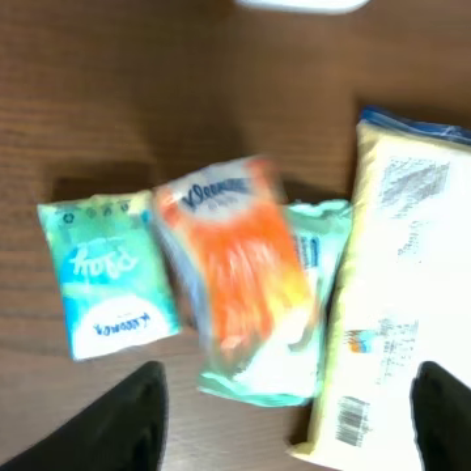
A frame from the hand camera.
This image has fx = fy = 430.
Can you estimate how long the orange Kleenex tissue pack located at x=223, y=223 is?
1) 13 cm
2) 3 cm
3) 1 cm
4) 6 cm
Answer: 1
In this image, is the orange Kleenex tissue pack located at x=223, y=223 narrower than 13 cm?
1) Yes
2) No
Answer: 1
What's the distance from my viewpoint to the orange Kleenex tissue pack located at x=223, y=223?
1) 9 cm
2) 43 cm
3) 20 cm
Answer: 3
